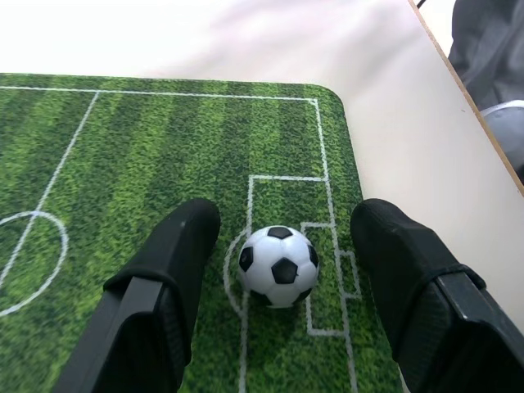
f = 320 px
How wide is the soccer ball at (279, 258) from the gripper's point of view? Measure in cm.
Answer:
2.2 centimeters
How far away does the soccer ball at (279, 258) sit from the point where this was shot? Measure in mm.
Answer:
88 millimeters
